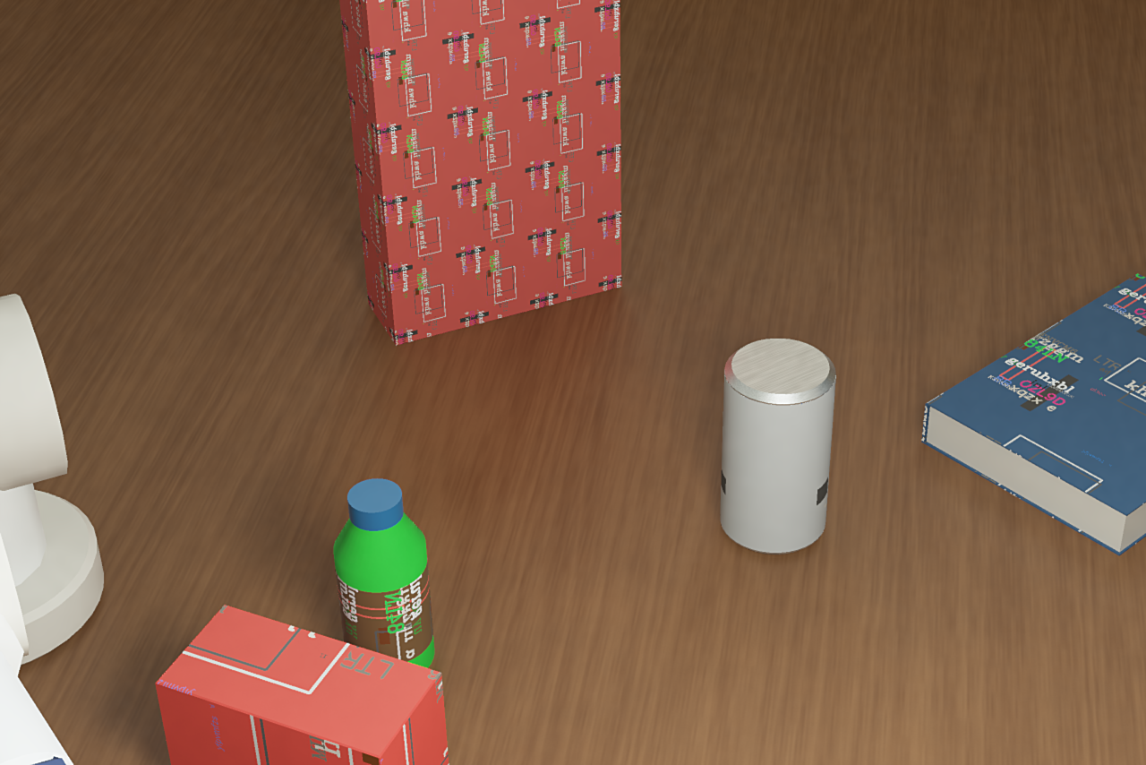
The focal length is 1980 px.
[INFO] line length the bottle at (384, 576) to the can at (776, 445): 0.25 metres
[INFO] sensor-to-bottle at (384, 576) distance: 1.09 metres
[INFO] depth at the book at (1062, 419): 1.27 metres
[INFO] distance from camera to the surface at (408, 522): 1.10 metres
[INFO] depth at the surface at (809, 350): 1.19 metres
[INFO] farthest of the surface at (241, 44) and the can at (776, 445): the surface at (241, 44)
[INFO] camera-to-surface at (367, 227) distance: 1.40 metres
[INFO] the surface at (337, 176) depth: 1.62 metres
